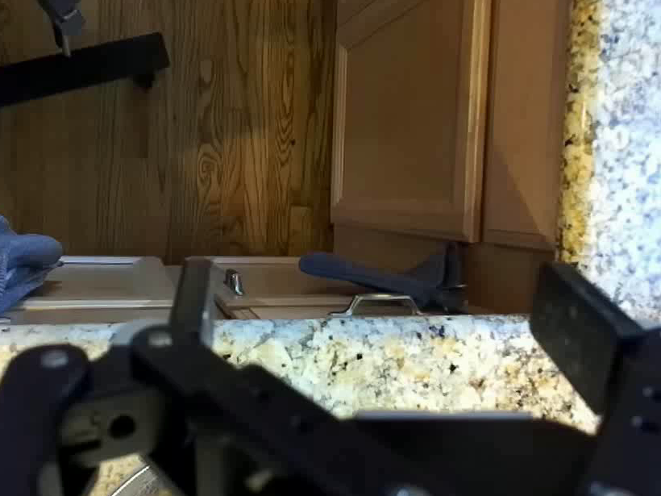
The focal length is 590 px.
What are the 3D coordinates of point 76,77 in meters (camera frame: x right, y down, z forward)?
(-0.552, -0.373, 1.231)

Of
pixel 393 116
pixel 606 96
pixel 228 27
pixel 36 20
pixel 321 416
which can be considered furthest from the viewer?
pixel 228 27

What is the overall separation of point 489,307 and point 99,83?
95.8 centimetres

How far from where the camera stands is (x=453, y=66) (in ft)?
2.832

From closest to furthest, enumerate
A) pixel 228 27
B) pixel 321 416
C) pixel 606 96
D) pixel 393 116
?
1. pixel 321 416
2. pixel 606 96
3. pixel 393 116
4. pixel 228 27

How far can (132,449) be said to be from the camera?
0.374ft

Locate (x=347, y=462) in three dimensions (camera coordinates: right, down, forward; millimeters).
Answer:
(2, 27, 77)

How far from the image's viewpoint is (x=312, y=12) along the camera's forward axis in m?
1.430

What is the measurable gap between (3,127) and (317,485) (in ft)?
4.535

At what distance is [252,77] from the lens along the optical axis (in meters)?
1.398

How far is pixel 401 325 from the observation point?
1.821 ft

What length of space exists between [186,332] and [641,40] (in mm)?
638

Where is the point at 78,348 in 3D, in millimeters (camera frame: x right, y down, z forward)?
(-48, 19, 108)

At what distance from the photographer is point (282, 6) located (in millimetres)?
1405

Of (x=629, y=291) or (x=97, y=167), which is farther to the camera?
(x=97, y=167)

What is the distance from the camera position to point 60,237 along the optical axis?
50.30 inches

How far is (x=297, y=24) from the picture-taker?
55.95 inches

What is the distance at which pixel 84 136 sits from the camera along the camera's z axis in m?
1.281

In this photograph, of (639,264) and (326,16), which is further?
(326,16)

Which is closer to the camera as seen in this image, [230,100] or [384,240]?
[384,240]

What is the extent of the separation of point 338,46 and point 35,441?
4.626 ft

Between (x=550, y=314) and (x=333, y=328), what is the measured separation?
1.243 ft

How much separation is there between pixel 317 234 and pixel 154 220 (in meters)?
0.400
